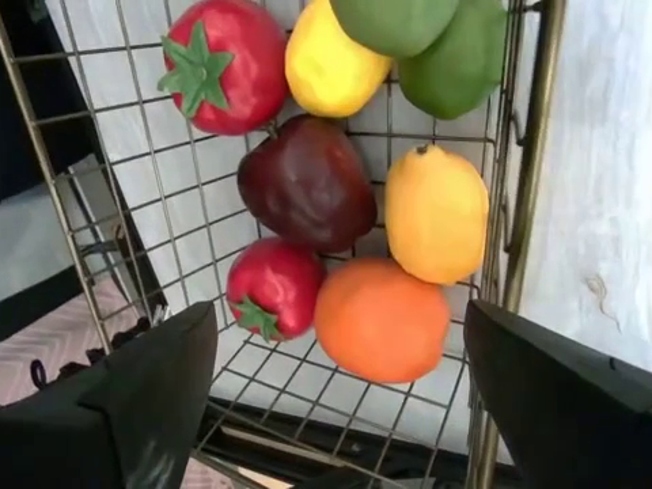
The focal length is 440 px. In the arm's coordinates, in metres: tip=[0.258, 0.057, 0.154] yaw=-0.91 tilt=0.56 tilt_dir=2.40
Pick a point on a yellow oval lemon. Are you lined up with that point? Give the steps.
Yellow oval lemon: pixel (435, 185)
Spot straight below the gripper: (460, 194)
Gap right in the picture: about -0.012 m
Gap up in the picture: about 0.003 m
Picture right, in the arm's axes = (cos(yaw), sin(yaw)) = (cos(-0.91), sin(-0.91)) = (0.614, -0.790)
Picture up, in the arm's axes = (-sin(yaw), cos(yaw)) = (0.790, 0.614)
Move = gap right * picture right + gap up * picture up = -0.012 * (0.614, -0.790) + 0.003 * (0.790, 0.614) = (-0.005, 0.011) m
New position = tip + move = (0.258, 0.057) + (-0.005, 0.011) = (0.253, 0.068) m
Length of the move = sqrt((-0.005)^2 + 0.011^2) = 0.012 m
Lined up (within 0.02 m)? 0.012 < 0.02, so yes
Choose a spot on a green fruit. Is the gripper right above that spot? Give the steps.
Green fruit: pixel (395, 26)
Spot straight below the gripper: (460, 194)
Gap right in the picture: about -0.026 m
Gap up in the picture: about 0.068 m
Picture right, in the arm's axes = (cos(yaw), sin(yaw)) = (cos(-0.91), sin(-0.91)) = (0.614, -0.790)
Picture up, in the arm's axes = (-sin(yaw), cos(yaw)) = (0.790, 0.614)
Move = gap right * picture right + gap up * picture up = -0.026 * (0.614, -0.790) + 0.068 * (0.790, 0.614) = (0.038, 0.062) m
New position = tip + move = (0.258, 0.057) + (0.038, 0.062) = (0.296, 0.119) m
Length of the move = sqrt(0.038^2 + 0.062^2) = 0.073 m
Lined up (within 0.02 m)? 0.073 >= 0.02, so no
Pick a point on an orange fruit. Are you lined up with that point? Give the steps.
Orange fruit: pixel (383, 314)
Spot straight below the gripper: (460, 194)
Gap right in the picture: about -0.025 m
Gap up in the picture: about -0.065 m
Picture right, in the arm's axes = (cos(yaw), sin(yaw)) = (cos(-0.91), sin(-0.91)) = (0.614, -0.790)
Picture up, in the arm's axes = (-sin(yaw), cos(yaw)) = (0.790, 0.614)
Move = gap right * picture right + gap up * picture up = -0.025 * (0.614, -0.790) + (-0.065) * (0.790, 0.614) = (-0.067, -0.020) m
New position = tip + move = (0.258, 0.057) + (-0.067, -0.020) = (0.191, 0.037) m
Length of the move = sqrt((-0.067)^2 + (-0.020)^2) = 0.070 m
Lined up (within 0.02 m)? 0.070 >= 0.02, so no
